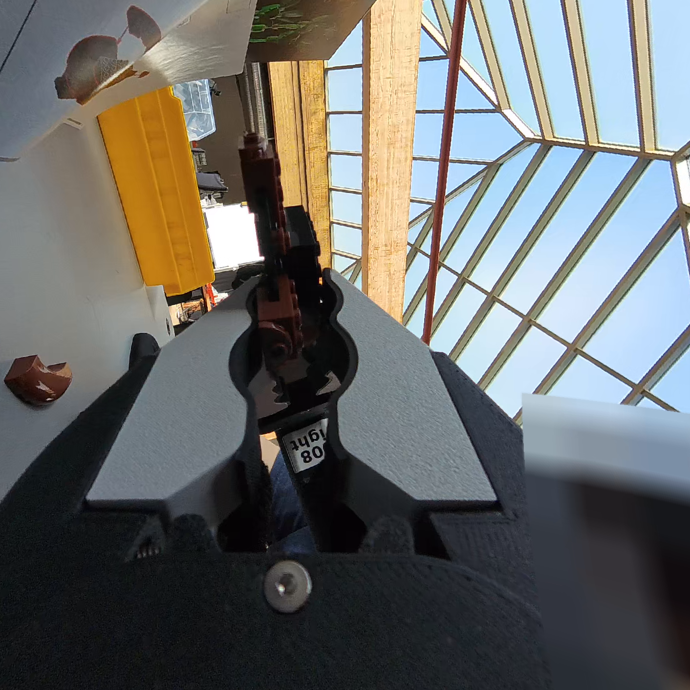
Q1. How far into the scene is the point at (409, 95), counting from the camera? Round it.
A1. 426 cm.

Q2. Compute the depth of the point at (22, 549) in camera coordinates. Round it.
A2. 6 cm.

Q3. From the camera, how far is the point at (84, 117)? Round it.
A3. 32 cm.

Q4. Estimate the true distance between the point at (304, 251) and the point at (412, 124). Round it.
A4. 510 cm.

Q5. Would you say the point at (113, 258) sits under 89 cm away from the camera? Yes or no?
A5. Yes.

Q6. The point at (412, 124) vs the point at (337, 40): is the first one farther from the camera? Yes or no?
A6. Yes.

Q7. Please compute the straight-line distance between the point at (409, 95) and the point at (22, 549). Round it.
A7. 513 cm.

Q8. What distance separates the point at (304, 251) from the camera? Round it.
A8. 12 cm.

